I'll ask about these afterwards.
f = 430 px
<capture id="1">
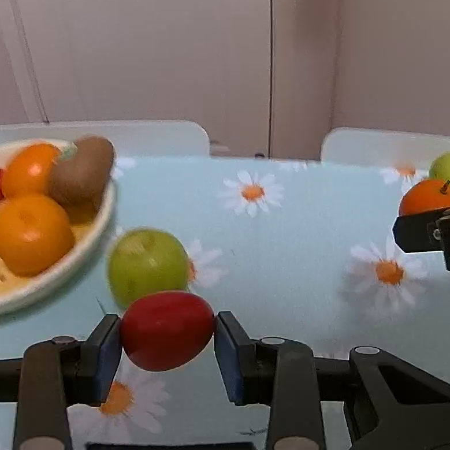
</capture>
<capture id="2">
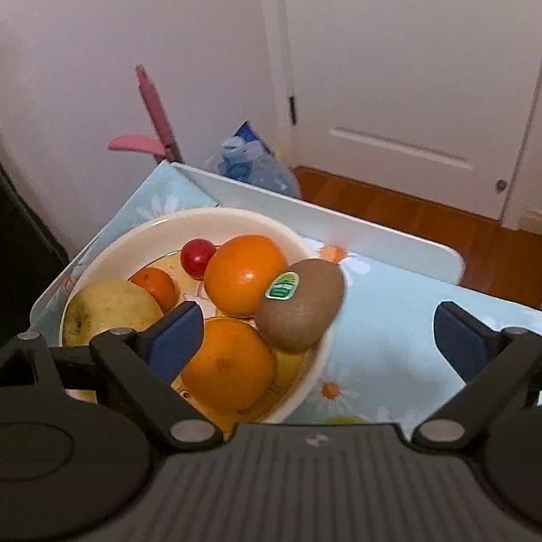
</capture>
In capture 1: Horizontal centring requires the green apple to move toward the right.
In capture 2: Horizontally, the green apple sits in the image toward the left.
